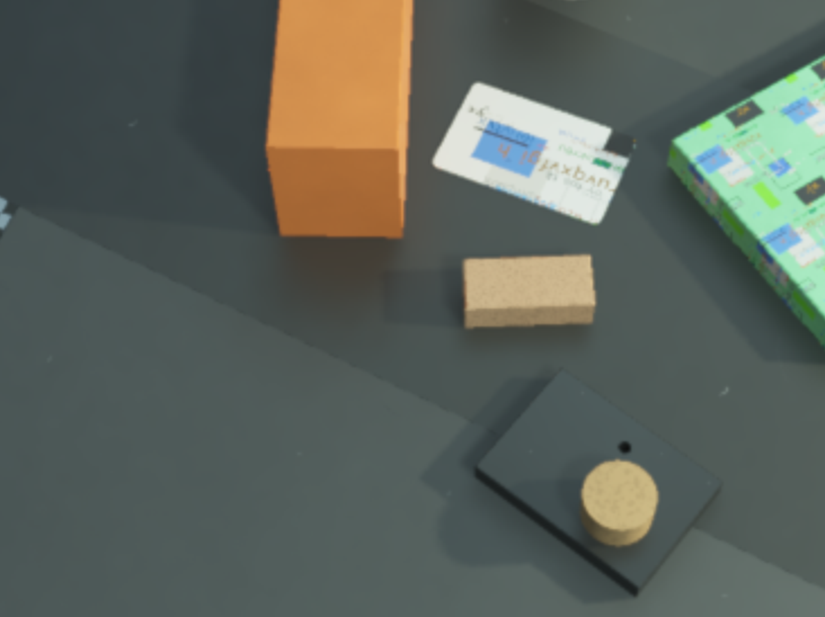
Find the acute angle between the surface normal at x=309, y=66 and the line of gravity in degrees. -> 0
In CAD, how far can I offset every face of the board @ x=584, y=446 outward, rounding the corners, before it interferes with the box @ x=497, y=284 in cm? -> 2.8
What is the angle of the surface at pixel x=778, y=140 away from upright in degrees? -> 90
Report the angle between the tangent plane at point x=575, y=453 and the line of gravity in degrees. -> 90
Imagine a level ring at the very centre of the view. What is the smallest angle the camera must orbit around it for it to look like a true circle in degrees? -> 29
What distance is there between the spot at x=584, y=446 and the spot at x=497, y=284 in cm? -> 8.5
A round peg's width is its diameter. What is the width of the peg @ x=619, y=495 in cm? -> 3.1
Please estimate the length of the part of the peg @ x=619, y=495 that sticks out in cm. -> 1.8
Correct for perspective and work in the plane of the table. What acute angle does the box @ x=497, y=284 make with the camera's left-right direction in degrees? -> 2
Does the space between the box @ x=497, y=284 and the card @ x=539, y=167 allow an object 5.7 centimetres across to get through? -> No.
